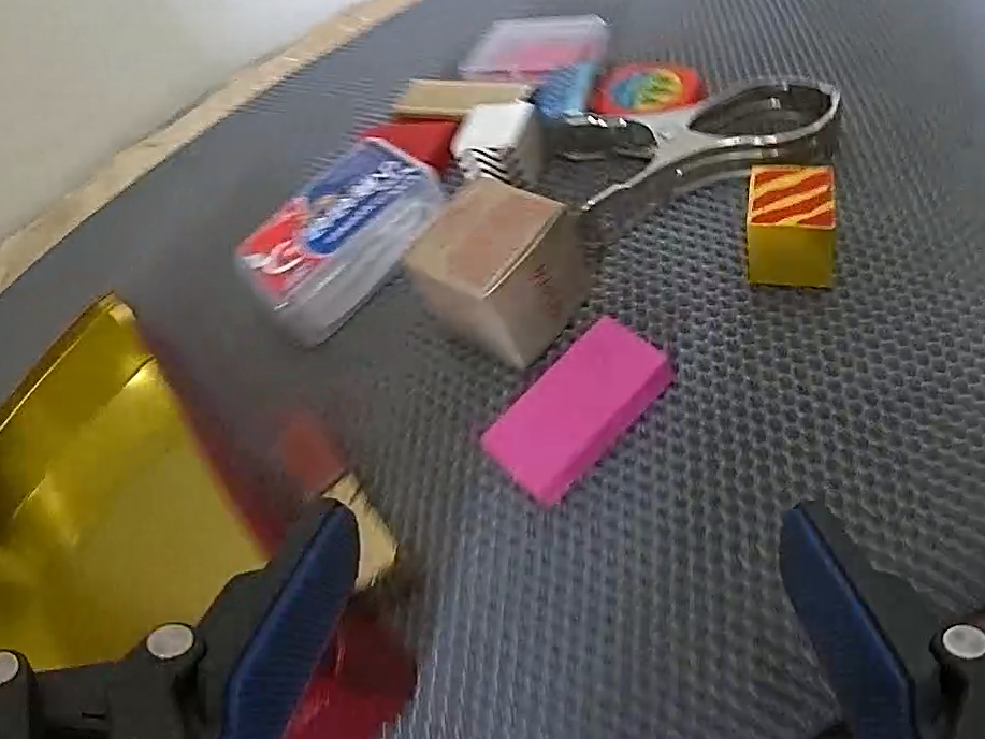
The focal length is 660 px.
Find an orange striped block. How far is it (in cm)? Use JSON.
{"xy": [790, 204], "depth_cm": 21.7}
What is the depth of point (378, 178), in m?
0.29
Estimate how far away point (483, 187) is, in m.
0.24
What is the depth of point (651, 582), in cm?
19.0
